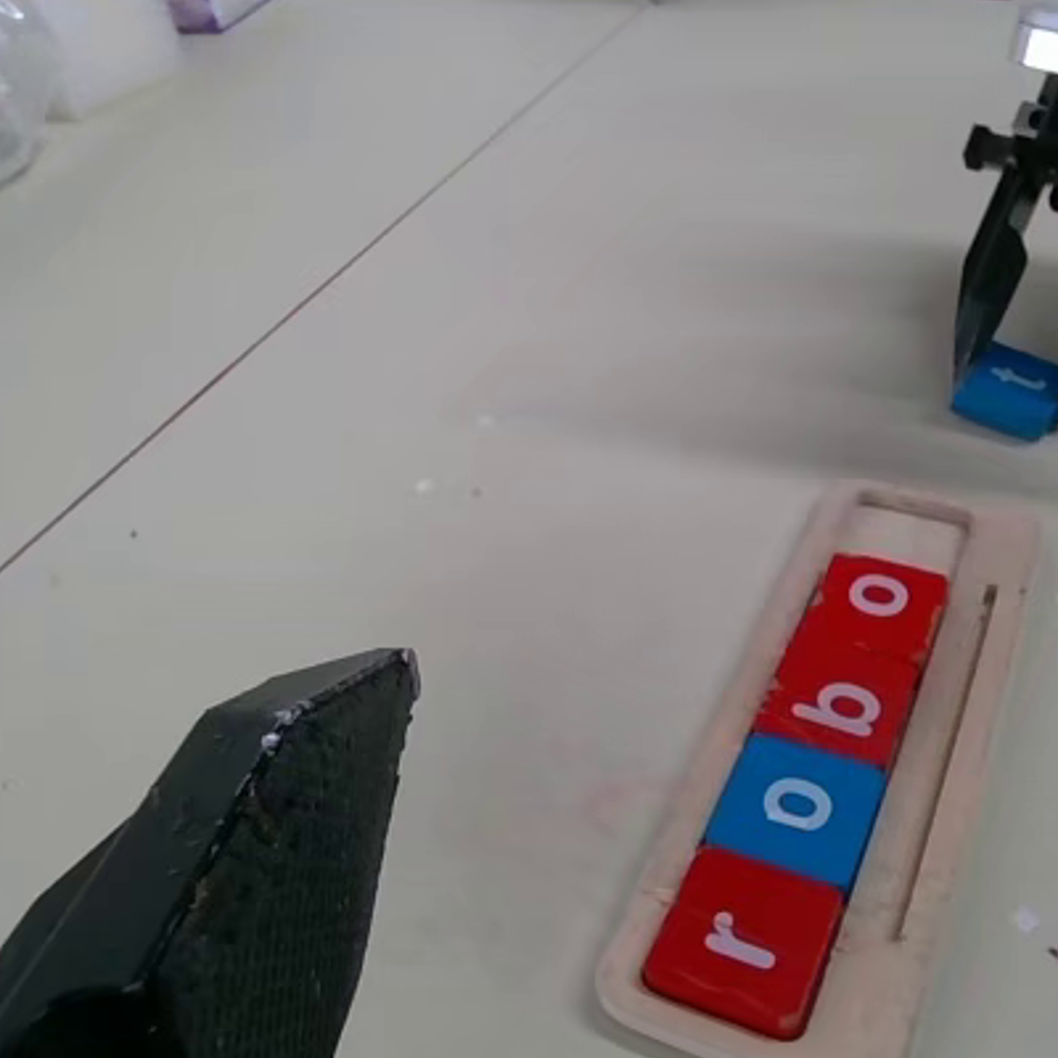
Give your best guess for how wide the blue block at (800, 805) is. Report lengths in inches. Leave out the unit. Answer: 1.2
